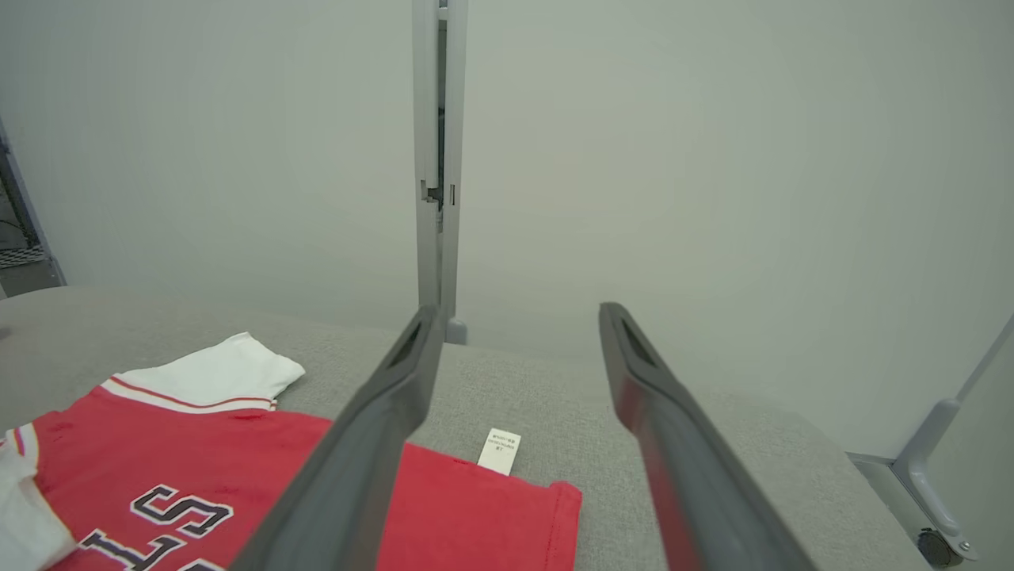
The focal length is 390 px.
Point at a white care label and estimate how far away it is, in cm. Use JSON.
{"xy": [501, 441], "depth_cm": 32.3}
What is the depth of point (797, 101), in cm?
53.9
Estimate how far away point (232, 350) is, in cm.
40.8
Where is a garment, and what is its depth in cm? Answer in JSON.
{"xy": [163, 462], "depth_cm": 27.4}
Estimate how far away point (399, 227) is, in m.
0.720
